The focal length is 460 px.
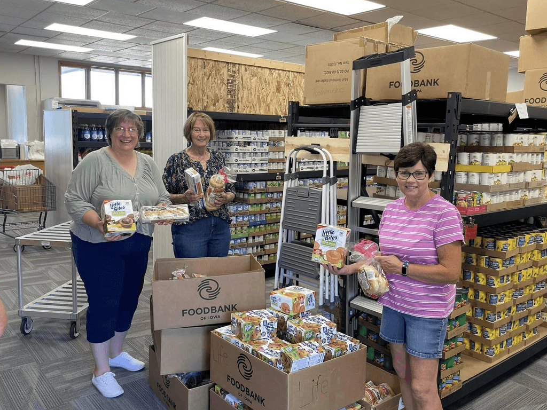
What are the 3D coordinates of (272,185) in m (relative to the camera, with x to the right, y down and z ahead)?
(-0.02, -0.21, 4.98)

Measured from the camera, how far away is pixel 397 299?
2.04 m

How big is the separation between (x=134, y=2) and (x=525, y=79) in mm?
5595

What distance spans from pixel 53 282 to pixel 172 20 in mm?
5210

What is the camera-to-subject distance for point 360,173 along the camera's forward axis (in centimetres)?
258

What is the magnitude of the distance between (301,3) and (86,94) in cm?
857

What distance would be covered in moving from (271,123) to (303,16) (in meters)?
2.96

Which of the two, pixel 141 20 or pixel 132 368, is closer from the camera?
pixel 132 368

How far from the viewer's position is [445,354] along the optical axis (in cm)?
248

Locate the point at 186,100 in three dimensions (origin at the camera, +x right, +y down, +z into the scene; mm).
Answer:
(-754, -912, 3977)

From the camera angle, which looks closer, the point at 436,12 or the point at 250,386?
the point at 250,386

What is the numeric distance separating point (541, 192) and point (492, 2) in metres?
4.54

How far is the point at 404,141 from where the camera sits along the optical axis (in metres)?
2.21

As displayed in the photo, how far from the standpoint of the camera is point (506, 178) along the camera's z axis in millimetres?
2758

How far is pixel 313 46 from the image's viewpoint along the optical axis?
2890 mm

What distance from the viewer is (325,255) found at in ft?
7.03

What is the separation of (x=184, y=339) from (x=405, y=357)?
1102 millimetres

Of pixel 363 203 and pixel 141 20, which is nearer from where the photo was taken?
pixel 363 203

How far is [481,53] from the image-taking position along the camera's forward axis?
238 cm

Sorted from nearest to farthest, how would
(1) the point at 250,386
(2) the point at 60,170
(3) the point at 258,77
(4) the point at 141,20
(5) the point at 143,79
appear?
(1) the point at 250,386 < (3) the point at 258,77 < (2) the point at 60,170 < (4) the point at 141,20 < (5) the point at 143,79

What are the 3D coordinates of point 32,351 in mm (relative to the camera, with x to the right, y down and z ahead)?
(-1734, 1056, 3293)

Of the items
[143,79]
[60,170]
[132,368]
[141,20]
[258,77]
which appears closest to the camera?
[132,368]

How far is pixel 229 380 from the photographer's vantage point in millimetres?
2173
